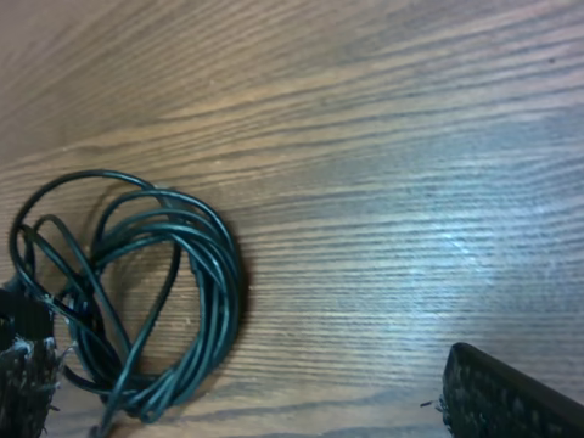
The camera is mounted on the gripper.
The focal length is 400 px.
- viewer distance to pixel (x=262, y=402): 19.1 cm.
- pixel (x=263, y=359) depth (from camera): 19.5 cm.
- pixel (x=68, y=121) depth beyond the coil located at (x=162, y=280): 6.8 cm.
- viewer distance to pixel (x=340, y=265): 19.1 cm.
- depth reading for pixel (x=28, y=364): 7.8 cm.
- pixel (x=142, y=363) z-depth: 22.1 cm.
- pixel (x=330, y=410) camera depth: 17.9 cm.
